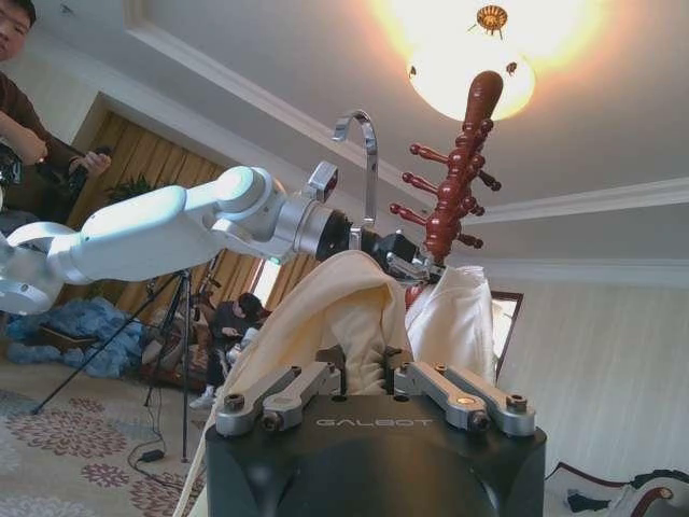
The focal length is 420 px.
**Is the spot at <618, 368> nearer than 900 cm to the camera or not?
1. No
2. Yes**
2. Yes

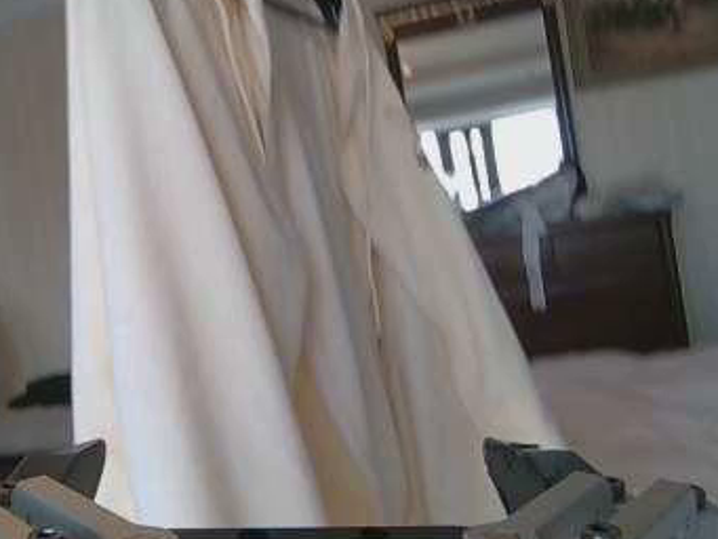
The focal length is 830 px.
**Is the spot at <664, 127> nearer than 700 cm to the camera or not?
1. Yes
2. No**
1. Yes

